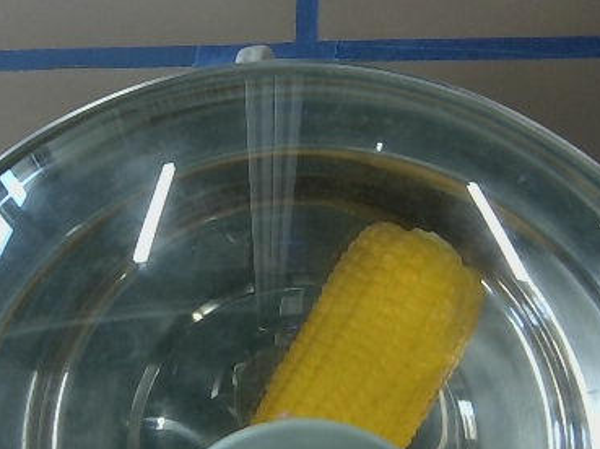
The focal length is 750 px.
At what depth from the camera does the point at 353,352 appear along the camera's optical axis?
0.24m

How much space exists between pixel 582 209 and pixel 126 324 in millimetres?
163

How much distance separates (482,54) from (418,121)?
0.445 ft

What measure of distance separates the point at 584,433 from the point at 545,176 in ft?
0.32

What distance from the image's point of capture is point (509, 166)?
0.22 m

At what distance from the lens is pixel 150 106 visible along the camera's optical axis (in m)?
0.21

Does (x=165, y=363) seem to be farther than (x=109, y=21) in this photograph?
No

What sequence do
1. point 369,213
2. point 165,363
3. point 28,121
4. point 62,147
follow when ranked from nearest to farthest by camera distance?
point 62,147
point 369,213
point 165,363
point 28,121

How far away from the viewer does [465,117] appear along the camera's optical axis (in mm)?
216

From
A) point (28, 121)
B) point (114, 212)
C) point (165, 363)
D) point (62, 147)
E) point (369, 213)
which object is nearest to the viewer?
point (62, 147)

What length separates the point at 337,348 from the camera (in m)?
0.24

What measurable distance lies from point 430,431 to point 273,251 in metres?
0.09

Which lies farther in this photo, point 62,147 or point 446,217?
point 446,217

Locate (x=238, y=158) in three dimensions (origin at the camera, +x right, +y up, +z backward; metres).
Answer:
(-0.020, 0.021, -0.241)

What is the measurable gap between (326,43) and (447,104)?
13.7 cm

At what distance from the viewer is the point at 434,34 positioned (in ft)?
1.12

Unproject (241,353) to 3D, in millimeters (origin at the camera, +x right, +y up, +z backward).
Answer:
(-24, -52, -301)

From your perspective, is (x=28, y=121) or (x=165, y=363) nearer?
(x=165, y=363)

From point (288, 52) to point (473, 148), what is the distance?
5.66 inches

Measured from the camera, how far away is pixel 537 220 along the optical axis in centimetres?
22.7

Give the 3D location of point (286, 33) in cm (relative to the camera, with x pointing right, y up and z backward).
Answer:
(-0.6, 8.6, -34.1)

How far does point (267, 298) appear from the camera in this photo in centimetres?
29.7

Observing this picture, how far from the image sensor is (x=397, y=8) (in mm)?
342
